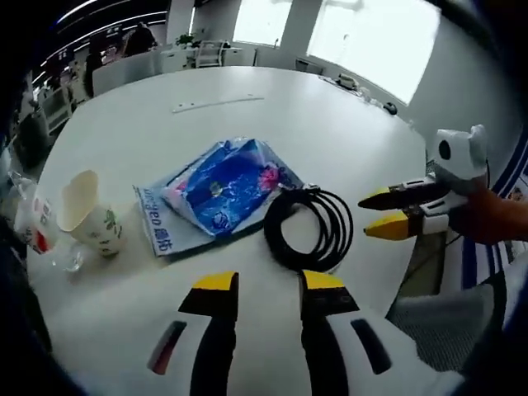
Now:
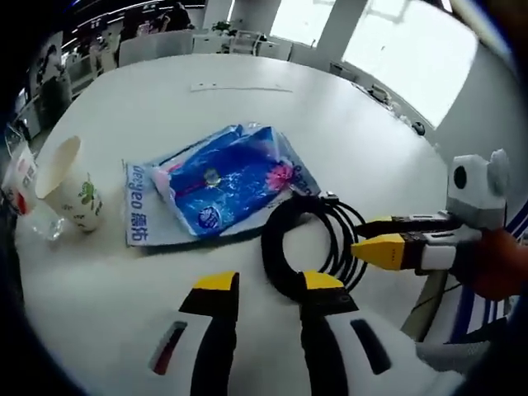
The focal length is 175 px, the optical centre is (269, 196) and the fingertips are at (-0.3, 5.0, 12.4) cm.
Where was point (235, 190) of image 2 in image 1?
[235, 196]
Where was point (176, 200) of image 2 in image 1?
[194, 211]
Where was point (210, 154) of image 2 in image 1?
[211, 170]
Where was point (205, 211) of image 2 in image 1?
[217, 216]
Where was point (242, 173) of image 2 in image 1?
[239, 181]
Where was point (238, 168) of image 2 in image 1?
[234, 177]
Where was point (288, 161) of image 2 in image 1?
[273, 164]
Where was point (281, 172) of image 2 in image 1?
[269, 174]
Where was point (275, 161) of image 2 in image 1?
[263, 166]
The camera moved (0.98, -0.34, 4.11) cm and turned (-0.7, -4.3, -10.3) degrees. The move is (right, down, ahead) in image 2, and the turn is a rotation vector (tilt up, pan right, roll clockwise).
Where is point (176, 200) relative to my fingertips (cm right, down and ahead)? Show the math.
In image 1: (194, 211)
Lens distortion: small
Corrected for the turn = (194, 211) rotated by (0.7, 4.3, 10.3) degrees = (208, 196)
Disparity in x = 208 - 176 = 32 px
Pixels from centre = 208 - 269 = -61 px
Depth = (focal length * move right - pixels from centre * move ahead) / disparity = (175 * 0.98 - (-61) * 4.11) / 32 = (171.5 - (-250.71)) / 32 = 422.21 / 32 = 13.2 cm
Right of the camera: about -7.7 cm
Down from the camera: about 0.3 cm
Offset = (right, down, depth) - fingertips = (-7.7, 0.3, 13.2) - (-0.3, 5.0, 12.4) = (-7.4, -4.7, 0.8) cm
Would the fingertips close on that exact spot? no
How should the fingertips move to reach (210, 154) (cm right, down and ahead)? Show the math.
In image 1: (211, 170)
Lens distortion: small
Corrected for the turn = (211, 170) rotated by (0.7, 4.3, 10.3) degrees = (231, 160)
Disparity in x = 231 - 210 = 21 px
Pixels from centre = 231 - 269 = -38 px
Depth = (focal length * move right - pixels from centre * move ahead) / disparity = (175 * 0.98 - (-38) * 4.11) / 21 = (171.5 - (-156.18)) / 21 = 327.68 / 21 = 15.6 cm
Right of the camera: about -5.5 cm
Down from the camera: about -4.0 cm
Offset = (right, down, depth) - fingertips = (-5.5, -4.0, 15.6) - (-0.3, 5.0, 12.4) = (-5.2, -9.0, 3.2) cm
Would the fingertips close on that exact spot? no
